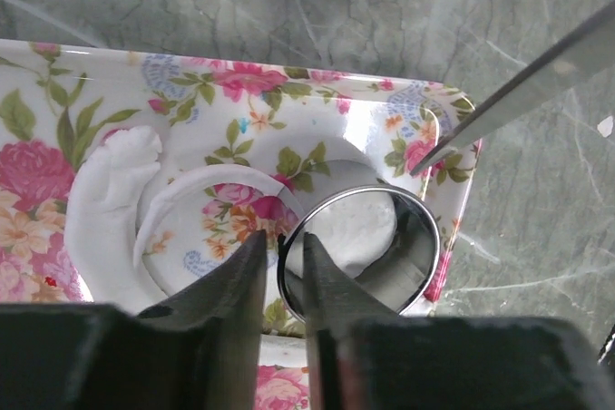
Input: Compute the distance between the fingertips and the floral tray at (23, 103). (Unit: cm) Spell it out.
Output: ten centimetres
